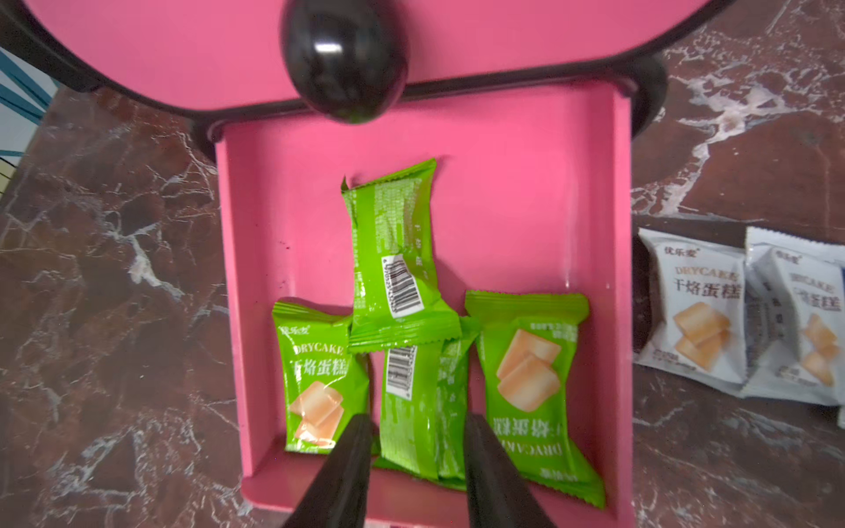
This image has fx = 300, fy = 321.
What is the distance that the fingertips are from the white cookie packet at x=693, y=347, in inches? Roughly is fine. 6 inches
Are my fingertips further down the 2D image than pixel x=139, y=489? no
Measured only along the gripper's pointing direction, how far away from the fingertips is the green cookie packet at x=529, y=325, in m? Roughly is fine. 0.05 meters
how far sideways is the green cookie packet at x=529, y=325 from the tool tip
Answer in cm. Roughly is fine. 5 centimeters to the right
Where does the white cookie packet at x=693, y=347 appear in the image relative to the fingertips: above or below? above
